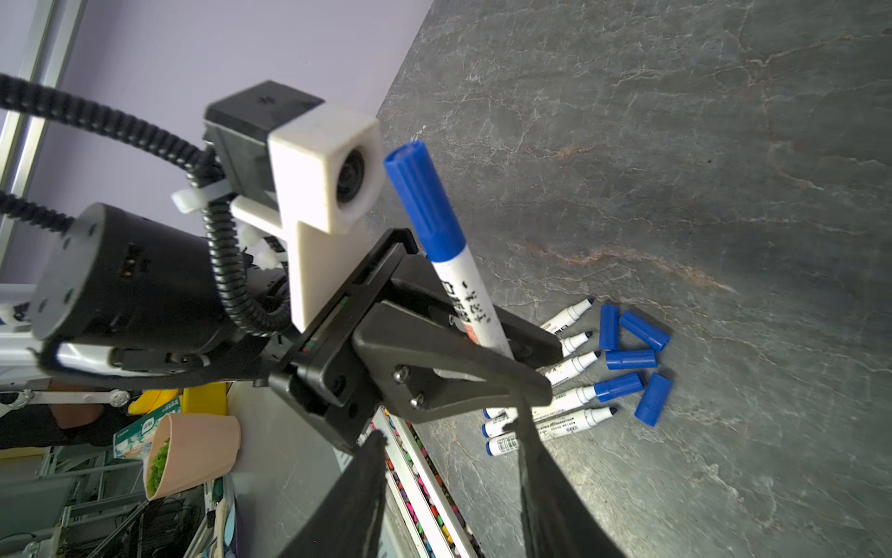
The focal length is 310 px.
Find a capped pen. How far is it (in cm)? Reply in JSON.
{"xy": [463, 284], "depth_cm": 10.8}
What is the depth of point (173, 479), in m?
0.55
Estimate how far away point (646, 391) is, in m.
0.23
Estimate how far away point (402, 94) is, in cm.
56.0
